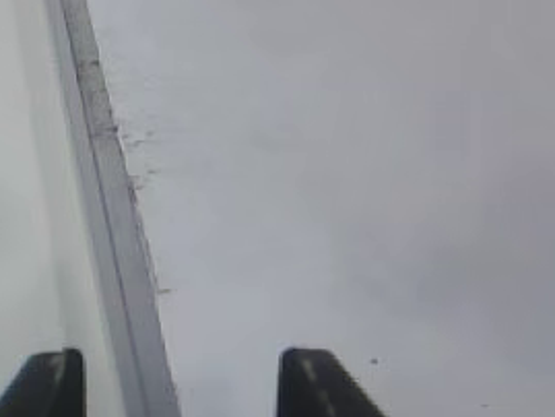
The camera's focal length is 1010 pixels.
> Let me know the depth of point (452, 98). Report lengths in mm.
422 mm
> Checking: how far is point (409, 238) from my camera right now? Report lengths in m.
0.380 m
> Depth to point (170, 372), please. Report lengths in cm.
34.2 cm
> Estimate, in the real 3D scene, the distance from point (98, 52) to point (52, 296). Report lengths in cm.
11.9 cm
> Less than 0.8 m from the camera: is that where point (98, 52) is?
yes
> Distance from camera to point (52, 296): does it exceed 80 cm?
no
